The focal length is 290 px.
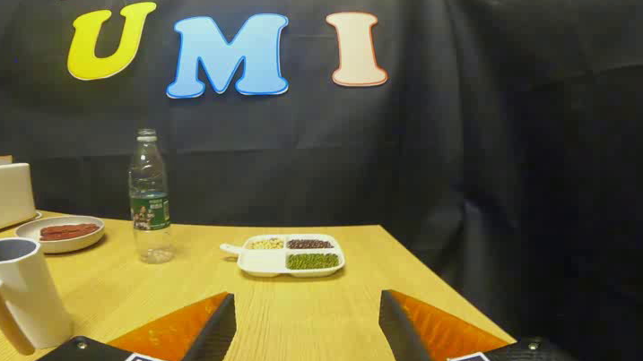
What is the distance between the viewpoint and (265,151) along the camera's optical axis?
755mm

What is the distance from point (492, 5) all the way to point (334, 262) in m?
0.92

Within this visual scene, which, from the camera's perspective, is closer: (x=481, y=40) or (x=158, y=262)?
(x=158, y=262)

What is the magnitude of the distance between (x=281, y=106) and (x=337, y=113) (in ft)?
0.50

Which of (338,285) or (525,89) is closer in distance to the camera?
(338,285)

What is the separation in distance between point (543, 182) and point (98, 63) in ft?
4.20

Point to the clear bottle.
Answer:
(151, 197)

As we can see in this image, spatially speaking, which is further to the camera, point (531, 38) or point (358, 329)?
point (531, 38)

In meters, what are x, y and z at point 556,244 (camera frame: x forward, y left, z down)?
(0.519, -0.563, 0.175)

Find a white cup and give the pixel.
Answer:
[21,287]

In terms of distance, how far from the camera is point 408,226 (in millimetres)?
842

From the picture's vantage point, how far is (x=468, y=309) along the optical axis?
277 millimetres

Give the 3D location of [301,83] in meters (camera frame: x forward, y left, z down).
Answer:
(0.757, 0.052, -0.301)

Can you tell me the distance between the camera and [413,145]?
0.81 meters

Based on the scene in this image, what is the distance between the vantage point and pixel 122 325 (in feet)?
0.70

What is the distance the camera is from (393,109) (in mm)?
799

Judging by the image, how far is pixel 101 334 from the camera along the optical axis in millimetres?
186

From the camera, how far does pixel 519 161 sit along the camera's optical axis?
0.63 metres

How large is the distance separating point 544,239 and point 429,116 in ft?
1.65
